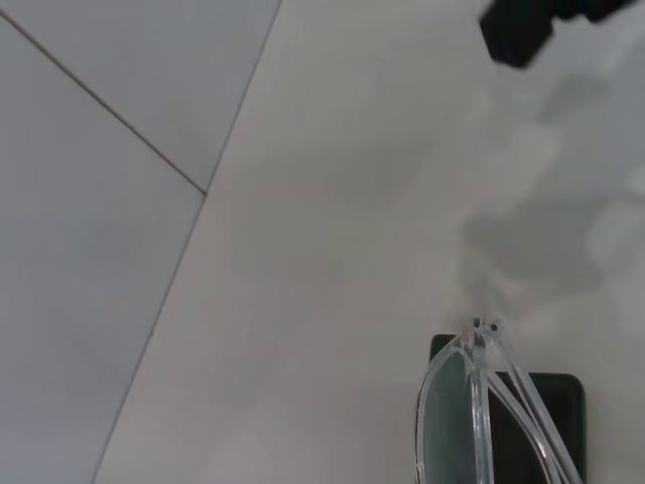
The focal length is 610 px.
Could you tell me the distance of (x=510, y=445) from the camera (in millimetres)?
339

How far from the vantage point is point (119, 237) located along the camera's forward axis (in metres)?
0.502

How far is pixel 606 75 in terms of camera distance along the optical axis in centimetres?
44.3

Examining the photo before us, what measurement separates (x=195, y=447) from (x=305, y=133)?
28.6 centimetres

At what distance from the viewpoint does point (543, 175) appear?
1.403ft

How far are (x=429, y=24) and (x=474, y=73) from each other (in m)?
0.083

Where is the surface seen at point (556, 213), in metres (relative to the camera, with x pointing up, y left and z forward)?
(0.021, -0.159, 0.409)

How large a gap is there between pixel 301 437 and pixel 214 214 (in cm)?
23.5

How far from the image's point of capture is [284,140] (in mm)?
574

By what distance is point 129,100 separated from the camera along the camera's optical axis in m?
0.509

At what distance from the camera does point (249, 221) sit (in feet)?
1.788

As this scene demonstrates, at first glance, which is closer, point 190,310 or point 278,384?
point 278,384

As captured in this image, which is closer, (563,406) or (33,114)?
(563,406)

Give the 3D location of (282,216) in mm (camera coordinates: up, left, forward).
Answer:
(25, 29, 528)

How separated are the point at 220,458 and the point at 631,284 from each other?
296mm

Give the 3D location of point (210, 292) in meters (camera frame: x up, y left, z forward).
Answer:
(-0.041, 0.091, 0.525)

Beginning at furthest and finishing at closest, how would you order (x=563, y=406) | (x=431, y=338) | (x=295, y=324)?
(x=295, y=324), (x=431, y=338), (x=563, y=406)

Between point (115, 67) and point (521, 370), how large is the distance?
380mm

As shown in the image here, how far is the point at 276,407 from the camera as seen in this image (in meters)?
0.440

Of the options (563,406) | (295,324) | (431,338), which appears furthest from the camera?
(295,324)

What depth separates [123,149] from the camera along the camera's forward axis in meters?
0.505

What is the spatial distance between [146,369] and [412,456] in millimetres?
246

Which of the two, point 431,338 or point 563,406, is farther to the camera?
point 431,338
